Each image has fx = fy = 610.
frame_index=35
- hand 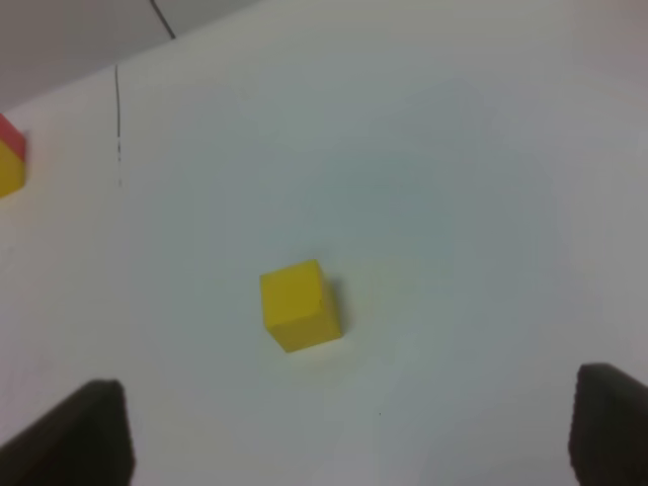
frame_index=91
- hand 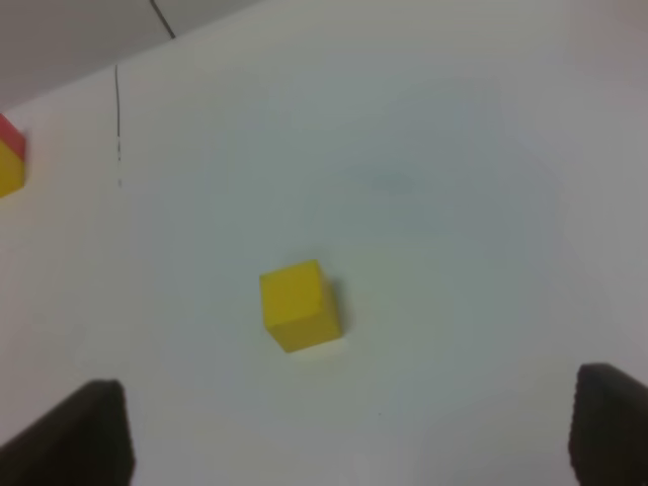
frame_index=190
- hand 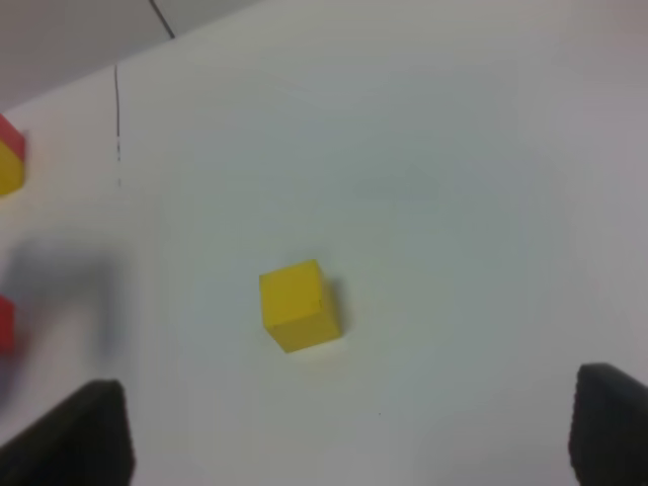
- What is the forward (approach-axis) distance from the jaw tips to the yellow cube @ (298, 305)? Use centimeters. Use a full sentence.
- The forward offset of the yellow cube @ (298, 305) from the gripper's fingertips along the tool axis is 24.6 centimetres.
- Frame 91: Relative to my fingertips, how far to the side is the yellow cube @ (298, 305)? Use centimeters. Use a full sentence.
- The lateral shift required before the jaws line up with the yellow cube @ (298, 305) is 1.9 centimetres left.
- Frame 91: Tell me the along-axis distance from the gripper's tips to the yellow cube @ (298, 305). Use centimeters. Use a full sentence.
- Measured along the approach axis, the fingertips are short of the yellow cube @ (298, 305) by 24.6 centimetres.
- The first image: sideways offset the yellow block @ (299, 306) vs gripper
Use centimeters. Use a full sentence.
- In the left-right direction, the yellow block @ (299, 306) is displaced from the claw by 1.8 centimetres left.
